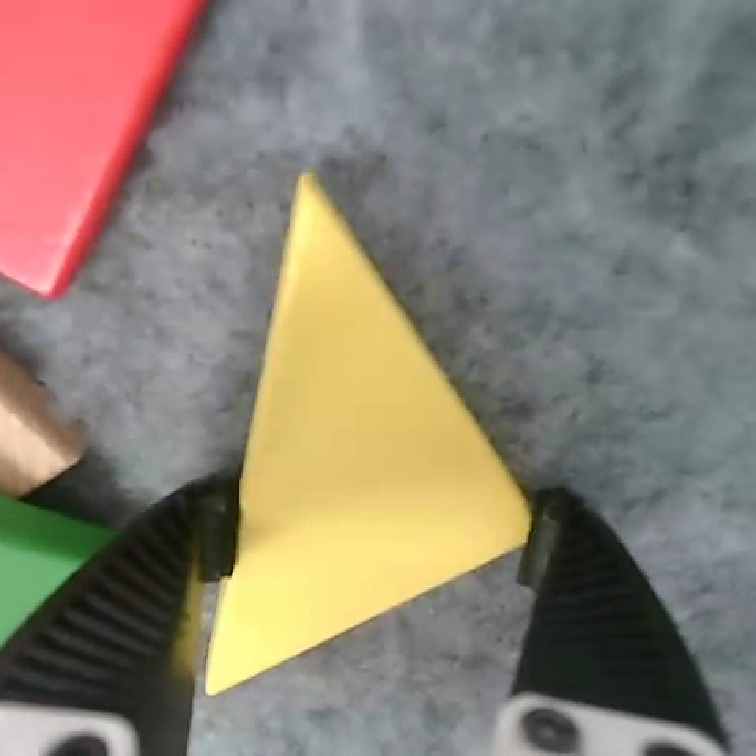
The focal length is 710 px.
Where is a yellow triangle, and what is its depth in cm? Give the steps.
Pixel: (380, 495)
Edges: (251, 432), (513, 480)
Size in the image = √((513 − 251)² + (480 − 432)²) = 266 px
Real size ≈ 4.2 cm
Depth = focal length × real size / size in the image = 710 × 4.2 / 266 = 11.2 cm
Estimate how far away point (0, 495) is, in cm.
11.4
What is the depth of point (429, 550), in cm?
11.8
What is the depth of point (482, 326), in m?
0.101
